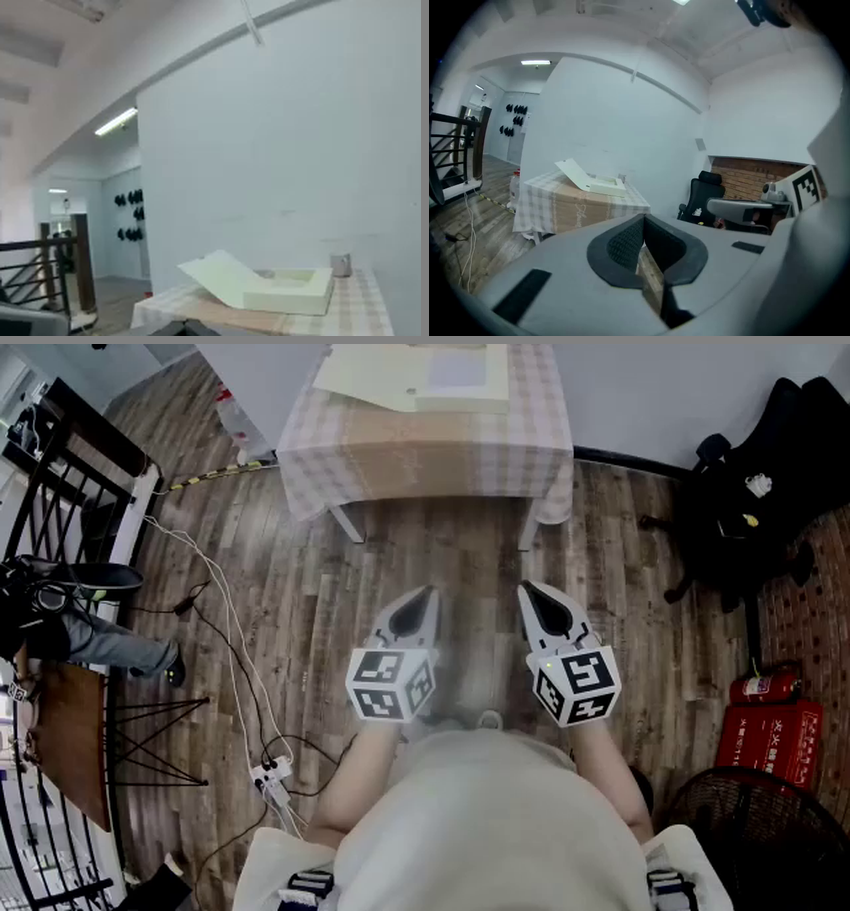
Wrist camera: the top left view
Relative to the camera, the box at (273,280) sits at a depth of 85.5 centimetres.
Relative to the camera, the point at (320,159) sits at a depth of 103.2 centimetres.
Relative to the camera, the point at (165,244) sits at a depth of 144.4 centimetres.
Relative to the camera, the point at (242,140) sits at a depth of 125.8 centimetres.
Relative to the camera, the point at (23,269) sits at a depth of 235.9 centimetres.
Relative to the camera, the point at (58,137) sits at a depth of 254.0 centimetres.
